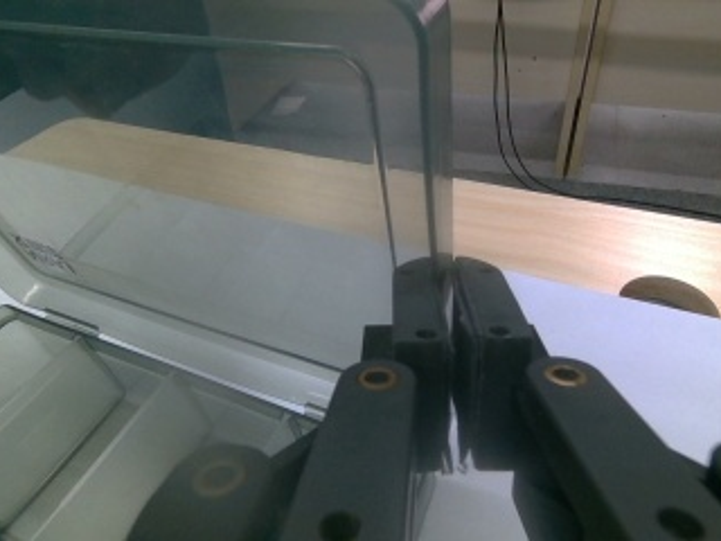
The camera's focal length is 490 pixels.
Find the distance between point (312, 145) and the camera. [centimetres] 9.4
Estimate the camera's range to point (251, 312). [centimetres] 17.9
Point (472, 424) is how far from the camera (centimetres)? 8.0
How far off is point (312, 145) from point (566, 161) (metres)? 1.480
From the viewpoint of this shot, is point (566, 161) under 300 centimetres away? Yes.
